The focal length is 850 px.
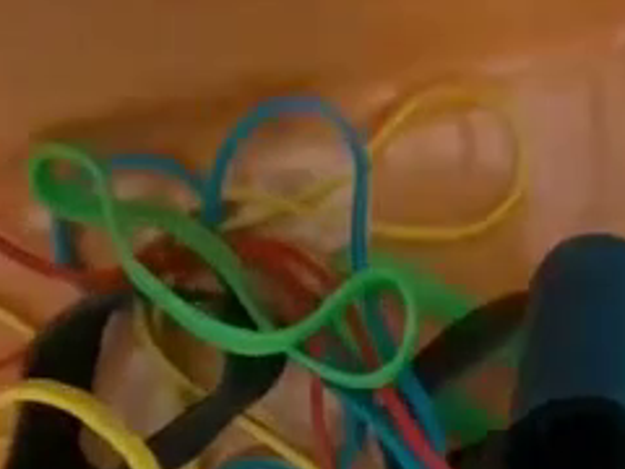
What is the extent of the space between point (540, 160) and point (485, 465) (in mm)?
77

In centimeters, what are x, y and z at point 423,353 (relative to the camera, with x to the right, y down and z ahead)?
(2.0, 2.1, 14.7)

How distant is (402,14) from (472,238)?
0.147 feet

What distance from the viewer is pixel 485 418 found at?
14.8 cm

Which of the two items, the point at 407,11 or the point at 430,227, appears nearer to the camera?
the point at 407,11

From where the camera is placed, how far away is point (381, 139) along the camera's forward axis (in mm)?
154

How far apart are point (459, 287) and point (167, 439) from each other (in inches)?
2.26

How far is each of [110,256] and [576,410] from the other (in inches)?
3.89

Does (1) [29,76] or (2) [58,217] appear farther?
(2) [58,217]

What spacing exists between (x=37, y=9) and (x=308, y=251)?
2.60 inches

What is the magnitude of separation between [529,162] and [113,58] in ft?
0.239

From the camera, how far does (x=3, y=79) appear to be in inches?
4.75

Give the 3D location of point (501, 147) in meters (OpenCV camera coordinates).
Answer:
(0.034, -0.016, 0.152)

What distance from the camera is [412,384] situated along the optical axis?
0.450 ft

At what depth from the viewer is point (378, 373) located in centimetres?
13.7

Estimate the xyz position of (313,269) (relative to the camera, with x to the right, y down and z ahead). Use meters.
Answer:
(0.001, 0.006, 0.150)

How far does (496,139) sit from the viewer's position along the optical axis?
15.2 centimetres

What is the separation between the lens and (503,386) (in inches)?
5.82

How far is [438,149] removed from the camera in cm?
15.4

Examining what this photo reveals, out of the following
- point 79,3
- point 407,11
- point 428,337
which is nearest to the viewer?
point 79,3

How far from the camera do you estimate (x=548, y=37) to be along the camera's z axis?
0.146m

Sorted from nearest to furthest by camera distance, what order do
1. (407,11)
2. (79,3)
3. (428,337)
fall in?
(79,3), (407,11), (428,337)

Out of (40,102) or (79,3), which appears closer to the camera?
(79,3)
